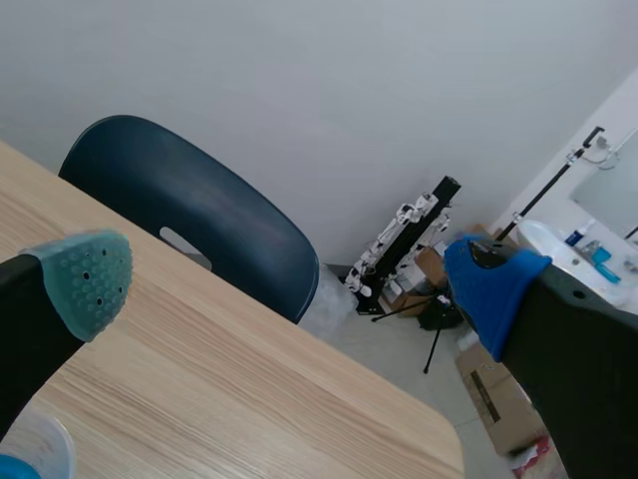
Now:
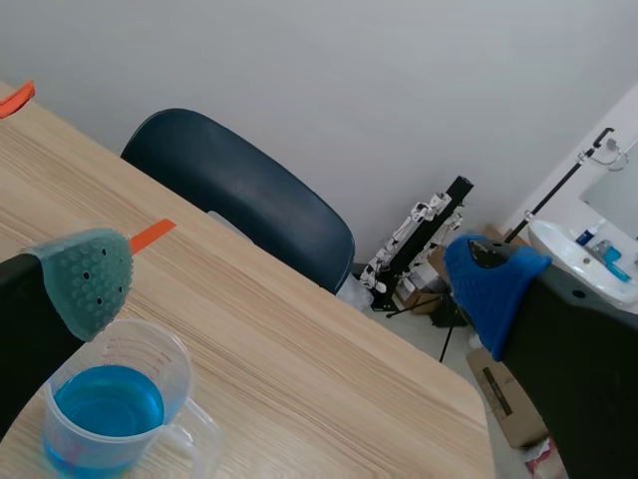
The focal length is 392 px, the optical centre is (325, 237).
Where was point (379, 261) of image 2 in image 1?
[364, 264]
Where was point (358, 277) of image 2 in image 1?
[343, 281]
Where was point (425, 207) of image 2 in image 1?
[410, 208]
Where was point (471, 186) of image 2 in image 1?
[458, 186]
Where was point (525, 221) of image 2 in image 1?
[514, 222]
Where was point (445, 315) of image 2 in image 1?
[433, 318]
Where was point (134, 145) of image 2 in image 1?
[75, 155]
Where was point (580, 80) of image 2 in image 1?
[570, 77]
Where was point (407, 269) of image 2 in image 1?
[393, 272]
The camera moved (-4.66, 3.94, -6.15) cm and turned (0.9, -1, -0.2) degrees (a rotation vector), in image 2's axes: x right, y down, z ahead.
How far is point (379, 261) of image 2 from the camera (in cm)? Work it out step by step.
Same point in image 1: (364, 264)
Lens distortion: small
Corrected for the turn = (364, 264) rotated by (-0.9, 1, 0.2) degrees = (371, 270)
Shift in y = 270 - 261 = 9 px, too small to triangulate
Depth: about 195.6 cm
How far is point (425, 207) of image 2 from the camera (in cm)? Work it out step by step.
Same point in image 1: (410, 208)
Lens distortion: small
Corrected for the turn = (410, 208) rotated by (-0.9, 1, 0.2) degrees = (417, 214)
Shift in x = 417 - 425 = -8 px, too small to triangulate
Depth: about 174.3 cm
